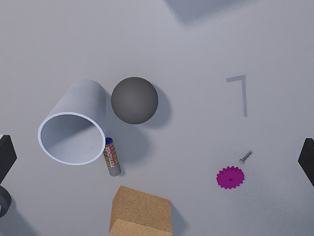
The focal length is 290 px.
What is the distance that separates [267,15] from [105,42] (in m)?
0.220

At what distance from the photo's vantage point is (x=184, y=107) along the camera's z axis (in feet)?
1.488

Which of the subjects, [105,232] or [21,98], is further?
[105,232]

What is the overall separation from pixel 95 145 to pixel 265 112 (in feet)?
0.902

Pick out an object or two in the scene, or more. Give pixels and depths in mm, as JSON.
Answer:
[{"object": "box", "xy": [139, 214], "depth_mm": 505}, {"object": "gear", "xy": [230, 177], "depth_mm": 528}, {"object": "battery", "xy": [111, 157], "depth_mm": 478}, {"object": "hex key", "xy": [243, 89], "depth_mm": 436}, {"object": "ball", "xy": [134, 100], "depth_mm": 373}, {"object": "cup", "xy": [75, 130], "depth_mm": 407}]

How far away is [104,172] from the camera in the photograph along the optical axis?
0.522 metres

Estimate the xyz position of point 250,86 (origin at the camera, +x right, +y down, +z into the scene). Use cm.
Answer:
(14.2, -4.8, 43.8)

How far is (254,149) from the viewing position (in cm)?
50.5

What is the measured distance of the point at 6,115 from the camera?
0.451 meters

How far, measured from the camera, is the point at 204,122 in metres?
0.471

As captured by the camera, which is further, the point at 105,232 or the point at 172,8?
the point at 105,232

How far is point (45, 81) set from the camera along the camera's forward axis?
0.422m

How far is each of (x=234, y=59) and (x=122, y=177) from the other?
286 millimetres

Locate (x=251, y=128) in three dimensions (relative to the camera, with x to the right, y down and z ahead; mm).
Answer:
(159, 18, 481)

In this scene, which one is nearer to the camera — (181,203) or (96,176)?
(96,176)

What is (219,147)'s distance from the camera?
501 mm

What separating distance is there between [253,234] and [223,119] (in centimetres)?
32.3

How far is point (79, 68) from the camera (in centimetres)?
41.3
